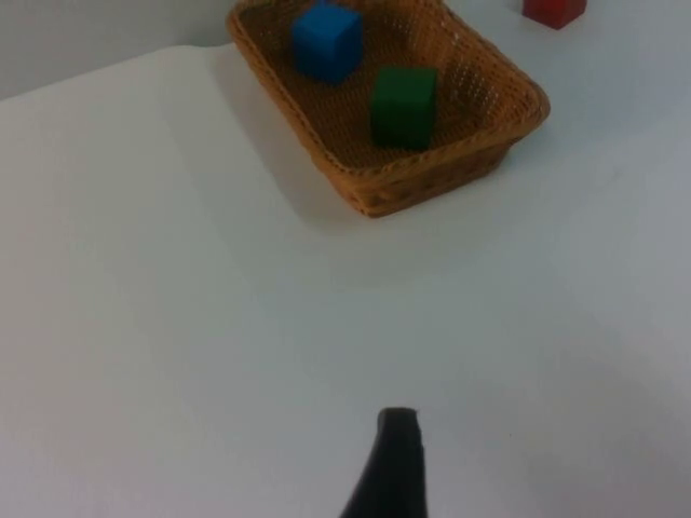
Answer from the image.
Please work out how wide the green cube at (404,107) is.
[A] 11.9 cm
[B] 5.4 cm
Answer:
[B]
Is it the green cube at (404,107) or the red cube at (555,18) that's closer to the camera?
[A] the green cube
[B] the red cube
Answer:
[A]
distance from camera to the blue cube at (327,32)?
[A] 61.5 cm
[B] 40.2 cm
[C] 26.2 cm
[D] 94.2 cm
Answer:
[A]
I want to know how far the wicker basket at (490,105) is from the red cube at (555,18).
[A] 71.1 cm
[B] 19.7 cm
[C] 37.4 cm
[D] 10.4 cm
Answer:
[B]
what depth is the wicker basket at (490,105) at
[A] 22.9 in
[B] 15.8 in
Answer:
[A]
